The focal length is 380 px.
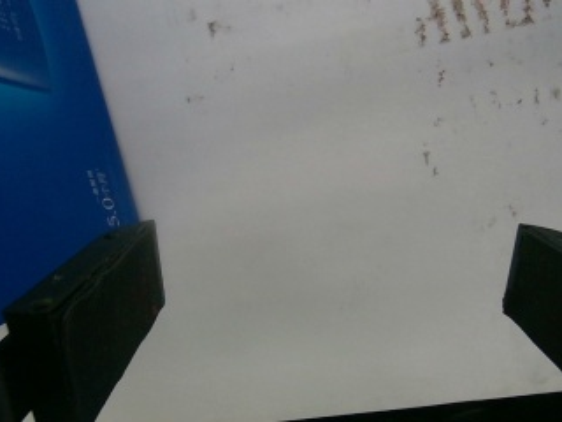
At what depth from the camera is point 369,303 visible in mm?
240

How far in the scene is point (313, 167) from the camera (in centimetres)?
22.9

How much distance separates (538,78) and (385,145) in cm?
9.0

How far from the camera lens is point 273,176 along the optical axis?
233mm

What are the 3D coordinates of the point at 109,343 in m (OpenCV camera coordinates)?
(-0.033, 0.025, 0.074)

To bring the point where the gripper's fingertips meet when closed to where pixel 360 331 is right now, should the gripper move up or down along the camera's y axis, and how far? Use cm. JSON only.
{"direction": "down", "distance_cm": 7.0}

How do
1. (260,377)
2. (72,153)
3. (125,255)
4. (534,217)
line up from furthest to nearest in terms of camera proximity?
(260,377) > (534,217) > (72,153) > (125,255)

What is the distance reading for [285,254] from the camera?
0.790 feet

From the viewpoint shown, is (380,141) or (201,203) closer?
(380,141)

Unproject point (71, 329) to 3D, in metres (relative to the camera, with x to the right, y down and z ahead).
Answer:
(-0.033, 0.019, 0.062)

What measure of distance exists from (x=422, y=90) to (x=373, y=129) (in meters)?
0.034

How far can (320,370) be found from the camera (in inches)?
9.96

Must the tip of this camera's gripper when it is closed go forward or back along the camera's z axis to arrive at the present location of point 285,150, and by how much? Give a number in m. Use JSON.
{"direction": "forward", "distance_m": 0.116}

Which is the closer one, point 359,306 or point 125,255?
point 125,255

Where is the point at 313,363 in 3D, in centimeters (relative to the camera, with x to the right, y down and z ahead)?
(2.2, 10.1, 25.3)

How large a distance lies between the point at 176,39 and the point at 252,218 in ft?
0.376

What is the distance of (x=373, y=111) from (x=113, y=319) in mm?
185

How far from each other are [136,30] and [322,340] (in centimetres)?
22.2

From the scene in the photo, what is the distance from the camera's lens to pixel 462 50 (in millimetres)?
206

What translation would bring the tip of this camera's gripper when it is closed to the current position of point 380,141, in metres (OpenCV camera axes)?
(0.045, -0.048, 0.108)

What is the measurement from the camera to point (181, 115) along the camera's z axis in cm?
23.2

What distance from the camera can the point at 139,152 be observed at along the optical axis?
240mm

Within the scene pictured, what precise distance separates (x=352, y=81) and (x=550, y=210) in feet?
0.452

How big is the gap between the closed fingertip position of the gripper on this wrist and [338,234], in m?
0.123

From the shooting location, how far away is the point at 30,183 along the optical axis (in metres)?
0.167

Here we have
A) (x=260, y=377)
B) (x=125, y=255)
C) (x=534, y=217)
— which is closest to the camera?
(x=125, y=255)
